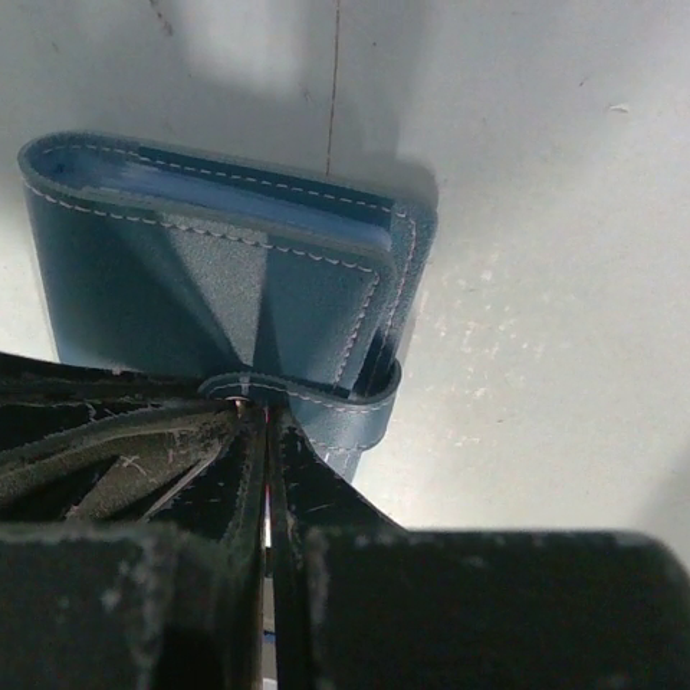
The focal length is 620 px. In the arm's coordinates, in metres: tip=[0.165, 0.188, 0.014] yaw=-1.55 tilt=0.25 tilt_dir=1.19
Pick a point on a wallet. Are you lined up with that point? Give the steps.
Wallet: at (232, 266)
Where the gripper would land: (275, 392)
Offset right in the image ≈ -0.005 m
Offset up in the image ≈ 0.050 m
Image right, in the arm's axes = (cos(yaw), sin(yaw)) = (cos(-1.55), sin(-1.55)) = (0.021, -1.000)
Image up, in the arm's axes = (-sin(yaw), cos(yaw)) = (1.000, 0.021)
Move = offset right · image right + offset up · image up = -0.005 · (0.021, -1.000) + 0.050 · (1.000, 0.021) = (0.050, 0.006) m
Goal = tip + move = (0.165, 0.188) + (0.050, 0.006) = (0.215, 0.194) m
Length of the move = √(0.050² + 0.006²) = 0.050 m
Lined up (within 0.02 m)? 0.050 ≥ 0.02, so no
